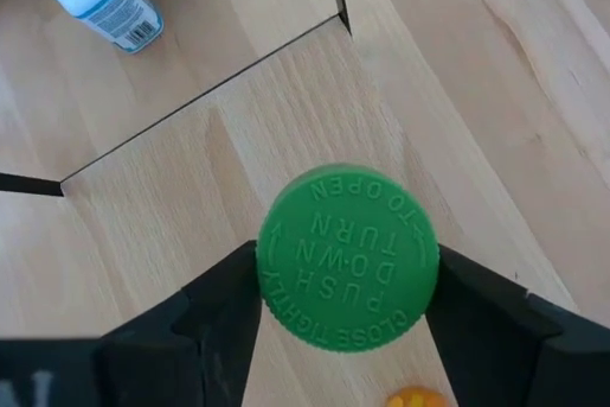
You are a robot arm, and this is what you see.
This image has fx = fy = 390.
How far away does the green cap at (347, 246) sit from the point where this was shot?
8.9 cm
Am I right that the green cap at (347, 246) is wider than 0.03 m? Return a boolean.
True
